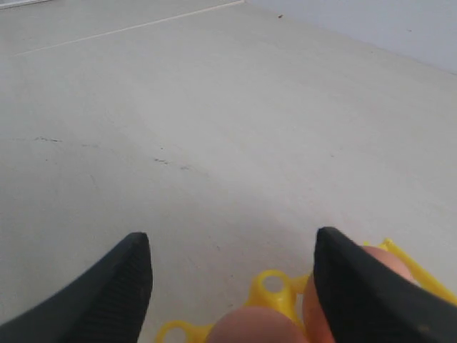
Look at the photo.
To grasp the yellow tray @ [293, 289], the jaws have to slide right.
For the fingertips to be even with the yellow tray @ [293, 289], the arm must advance 3 centimeters.
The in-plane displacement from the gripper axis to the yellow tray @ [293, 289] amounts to 3 centimeters to the right and 4 centimeters down.
